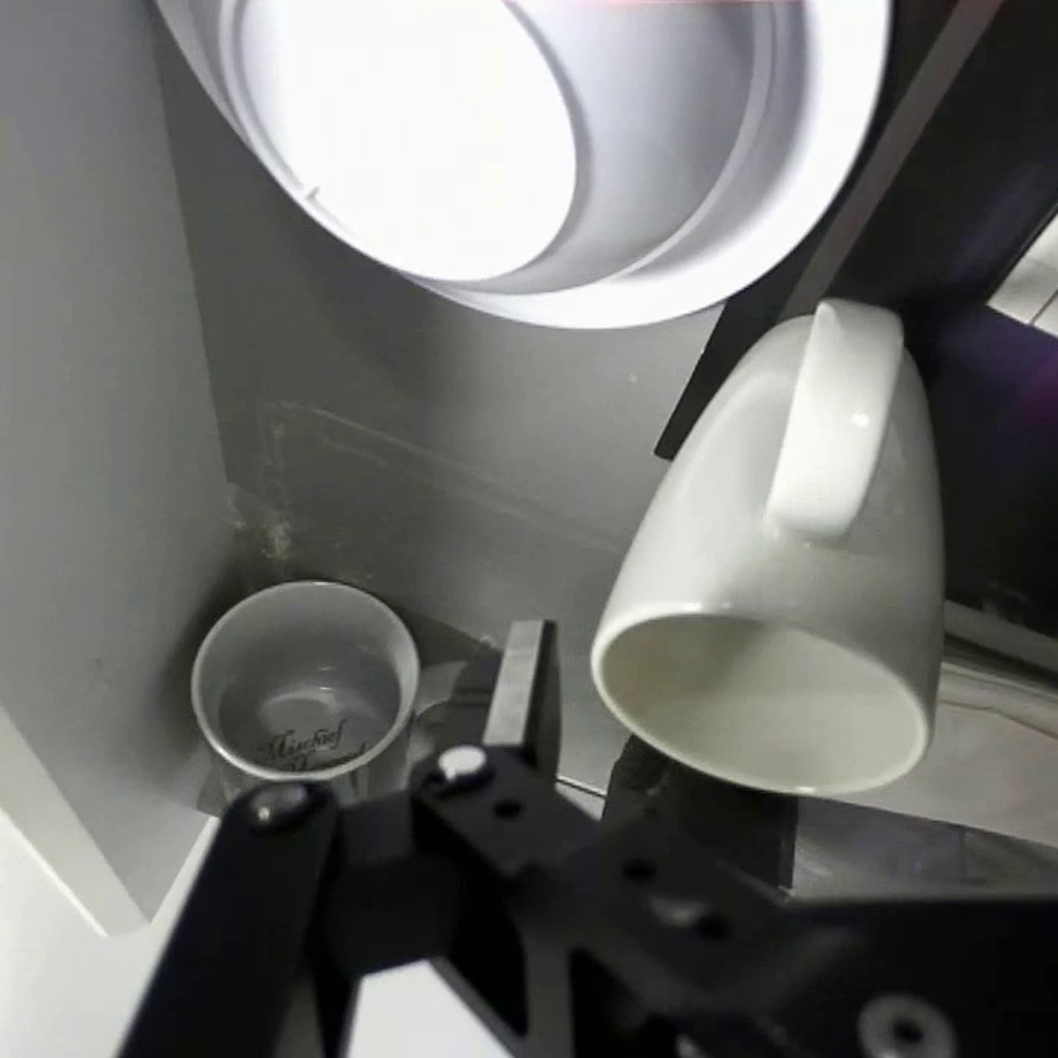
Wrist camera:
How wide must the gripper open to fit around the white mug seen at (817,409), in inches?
2.4 in

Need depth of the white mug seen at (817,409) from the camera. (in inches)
7.5 in

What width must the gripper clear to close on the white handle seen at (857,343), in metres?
0.018 m

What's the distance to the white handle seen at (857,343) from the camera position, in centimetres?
20.7 cm

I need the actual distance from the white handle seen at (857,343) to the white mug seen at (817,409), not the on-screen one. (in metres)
0.026 m

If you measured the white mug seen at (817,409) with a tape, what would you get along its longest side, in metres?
0.110 m

